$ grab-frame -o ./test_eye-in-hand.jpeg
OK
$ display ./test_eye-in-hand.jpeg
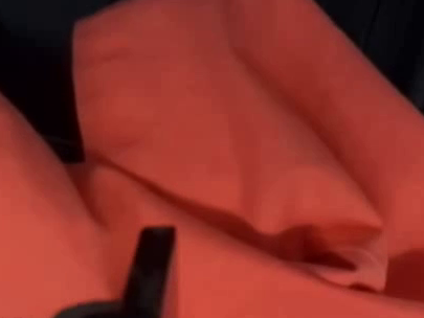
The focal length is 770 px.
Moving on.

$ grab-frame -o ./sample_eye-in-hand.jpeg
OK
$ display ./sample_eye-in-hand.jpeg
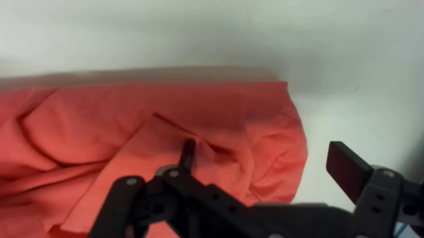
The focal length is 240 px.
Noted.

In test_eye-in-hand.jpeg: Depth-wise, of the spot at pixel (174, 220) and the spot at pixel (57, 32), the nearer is the spot at pixel (174, 220).
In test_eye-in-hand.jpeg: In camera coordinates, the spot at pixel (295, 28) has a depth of 10.4 in.
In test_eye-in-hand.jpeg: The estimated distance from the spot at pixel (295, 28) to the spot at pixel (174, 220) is 3.1 in.
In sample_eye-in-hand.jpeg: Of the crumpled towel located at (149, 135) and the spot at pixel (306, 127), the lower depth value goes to the crumpled towel located at (149, 135).
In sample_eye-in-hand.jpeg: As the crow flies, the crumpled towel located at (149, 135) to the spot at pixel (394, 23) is 7.4 in.
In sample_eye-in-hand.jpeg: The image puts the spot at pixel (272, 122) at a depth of 6.4 in.
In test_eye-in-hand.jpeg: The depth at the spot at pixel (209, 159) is 10.0 in.
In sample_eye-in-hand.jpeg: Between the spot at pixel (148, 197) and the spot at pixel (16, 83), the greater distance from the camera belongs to the spot at pixel (16, 83).
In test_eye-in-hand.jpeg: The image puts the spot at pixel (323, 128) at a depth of 10.2 in.
